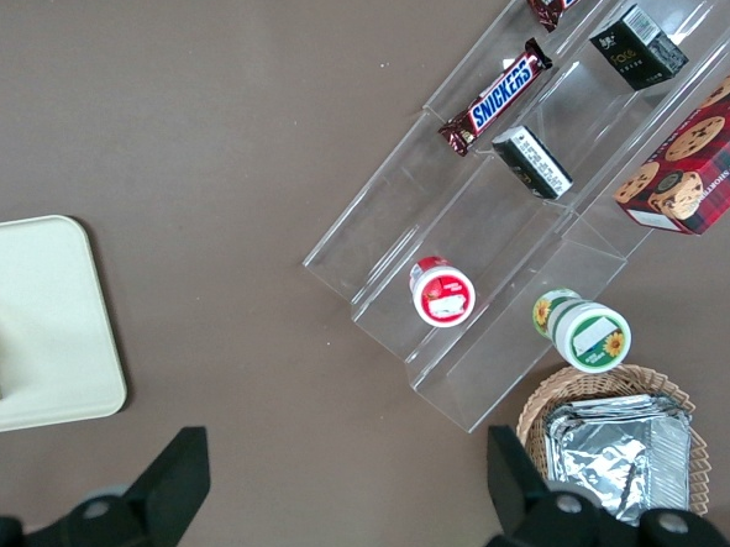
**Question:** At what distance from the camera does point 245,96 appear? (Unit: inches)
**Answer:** About 22.5 in.

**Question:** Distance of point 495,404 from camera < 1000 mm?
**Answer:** Yes.

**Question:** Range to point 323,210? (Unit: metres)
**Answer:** About 0.601 m.

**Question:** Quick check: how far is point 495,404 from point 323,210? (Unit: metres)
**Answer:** About 0.299 m.

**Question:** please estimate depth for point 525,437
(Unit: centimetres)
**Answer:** About 63.2 cm.

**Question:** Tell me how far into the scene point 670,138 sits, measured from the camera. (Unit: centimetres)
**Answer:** About 41.2 cm.

